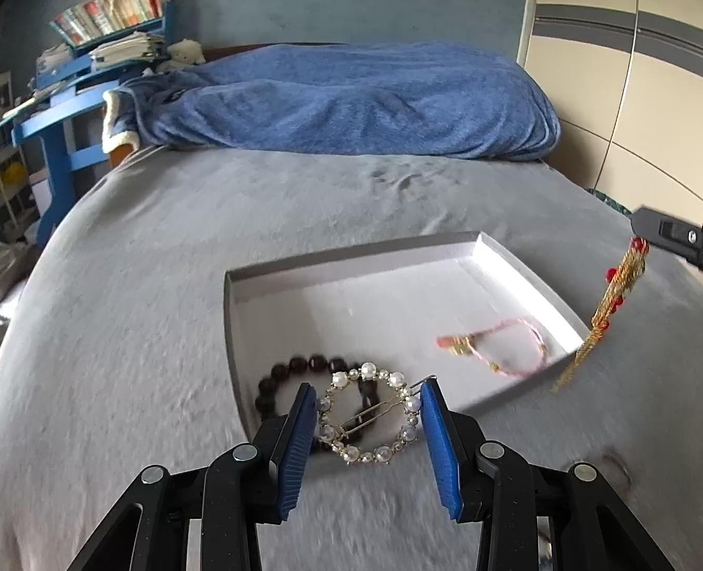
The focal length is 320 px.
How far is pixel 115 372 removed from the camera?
212 millimetres

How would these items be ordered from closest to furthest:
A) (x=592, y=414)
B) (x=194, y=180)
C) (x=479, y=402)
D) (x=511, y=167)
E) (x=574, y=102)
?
1. (x=479, y=402)
2. (x=592, y=414)
3. (x=194, y=180)
4. (x=511, y=167)
5. (x=574, y=102)

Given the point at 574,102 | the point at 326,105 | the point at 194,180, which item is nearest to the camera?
the point at 194,180

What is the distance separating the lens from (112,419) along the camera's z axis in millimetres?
178

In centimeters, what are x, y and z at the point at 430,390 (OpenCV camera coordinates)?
(2.8, 3.7, 10.7)

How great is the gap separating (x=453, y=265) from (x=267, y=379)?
0.244m

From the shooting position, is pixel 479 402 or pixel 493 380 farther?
pixel 493 380

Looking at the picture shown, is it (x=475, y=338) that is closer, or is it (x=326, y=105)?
(x=475, y=338)

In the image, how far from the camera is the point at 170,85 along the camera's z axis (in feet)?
2.520

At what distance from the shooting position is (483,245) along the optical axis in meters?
0.357

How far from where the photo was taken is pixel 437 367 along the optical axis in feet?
0.795

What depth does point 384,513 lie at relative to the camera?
152 mm

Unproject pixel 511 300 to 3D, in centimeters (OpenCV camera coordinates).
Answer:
(17.1, 1.4, 31.4)

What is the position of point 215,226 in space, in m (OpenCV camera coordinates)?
(-0.186, -0.083, 0.410)

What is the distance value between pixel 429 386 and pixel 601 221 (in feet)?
2.450

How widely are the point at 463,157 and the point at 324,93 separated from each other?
423 millimetres

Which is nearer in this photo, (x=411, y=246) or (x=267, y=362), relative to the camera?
(x=267, y=362)

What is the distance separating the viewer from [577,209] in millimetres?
607

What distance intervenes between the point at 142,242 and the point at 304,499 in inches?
15.08

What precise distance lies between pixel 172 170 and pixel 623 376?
84.4cm

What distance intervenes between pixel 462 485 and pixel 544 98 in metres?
1.178

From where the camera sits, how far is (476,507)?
0.057m

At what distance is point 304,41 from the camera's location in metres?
1.207
